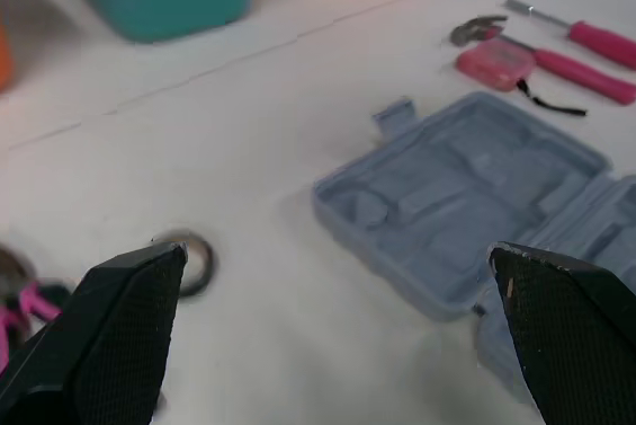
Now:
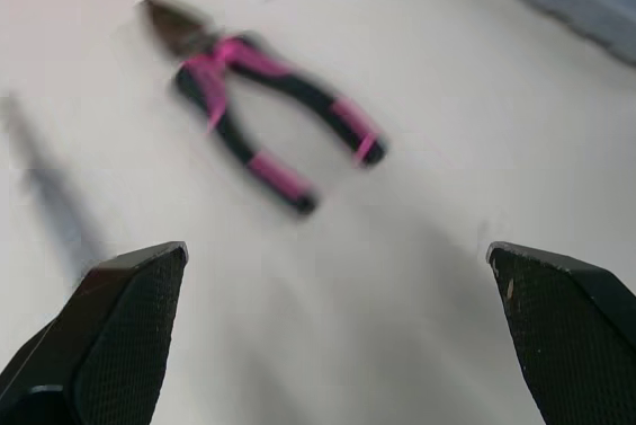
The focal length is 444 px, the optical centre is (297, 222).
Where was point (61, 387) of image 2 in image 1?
on the gripper
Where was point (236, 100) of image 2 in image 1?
hidden
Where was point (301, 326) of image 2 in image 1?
out of view
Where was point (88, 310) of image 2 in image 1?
on the gripper
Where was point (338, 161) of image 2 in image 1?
hidden
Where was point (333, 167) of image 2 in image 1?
hidden
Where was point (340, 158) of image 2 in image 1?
hidden
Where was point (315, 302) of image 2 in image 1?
out of view
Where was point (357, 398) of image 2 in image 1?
out of view
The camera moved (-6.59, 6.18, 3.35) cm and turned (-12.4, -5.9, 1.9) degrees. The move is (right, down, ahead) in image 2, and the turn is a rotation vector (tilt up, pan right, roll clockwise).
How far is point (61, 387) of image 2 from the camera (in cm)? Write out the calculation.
Match in image 1: it moves with the camera, so can't triangulate
Depth ~ 5.5 cm
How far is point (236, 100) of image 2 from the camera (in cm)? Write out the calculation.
Match in image 1: hidden, so can't triangulate
Depth ~ 21.9 cm
